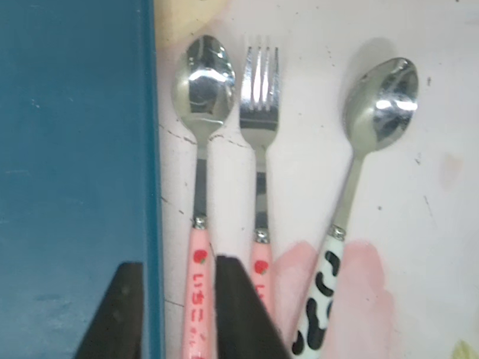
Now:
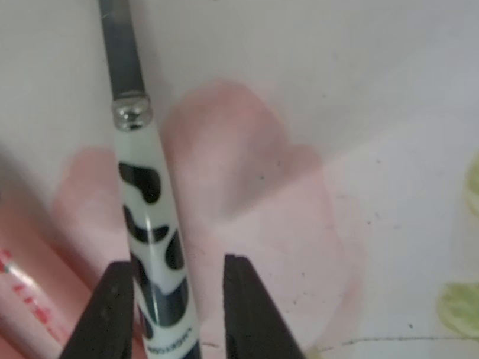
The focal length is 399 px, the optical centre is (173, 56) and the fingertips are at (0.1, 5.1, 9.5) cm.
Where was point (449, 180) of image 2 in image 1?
[444, 350]
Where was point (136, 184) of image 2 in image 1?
[331, 263]
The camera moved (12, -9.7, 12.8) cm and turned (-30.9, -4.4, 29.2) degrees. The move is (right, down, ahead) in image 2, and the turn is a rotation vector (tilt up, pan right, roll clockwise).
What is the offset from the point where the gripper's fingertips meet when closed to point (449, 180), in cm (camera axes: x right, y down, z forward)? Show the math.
Match in image 1: (444, 350)
Lens distortion: small, but non-square pixels can throw off triangulation
Estimated depth ~ 10.2 cm
Right of the camera ~ 7.1 cm
Down from the camera ~ 3.0 cm
Offset = (right, down, depth) - fingertips = (7.1, 3.0, 10.2) - (0.1, 5.1, 9.5) = (7.0, -2.1, 0.7) cm
Between the fingers? no
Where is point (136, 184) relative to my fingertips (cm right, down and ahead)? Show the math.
Match in image 1: (331, 263)
Lens distortion: small
Corrected for the turn = (331, 263) rotated by (30.9, 4.4, -29.2) degrees = (382, -62)
Shift in x = 382 - 136 = 246 px
Pixels from centre = 382 - 173 = 209 px
Depth = (focal length * move right - pixels from centre * move ahead) / shift = (399 * 12 - 209 * 12.8) / 246 = (4788 - 2675.2) / 246 = 2112.8 / 246 = 8.6 cm
Right of the camera ~ -0.8 cm
Down from the camera ~ 2.6 cm
Offset = (right, down, depth) - fingertips = (-0.8, 2.6, 8.6) - (0.1, 5.1, 9.5) = (-0.9, -2.5, -0.9) cm
Between the fingers? no
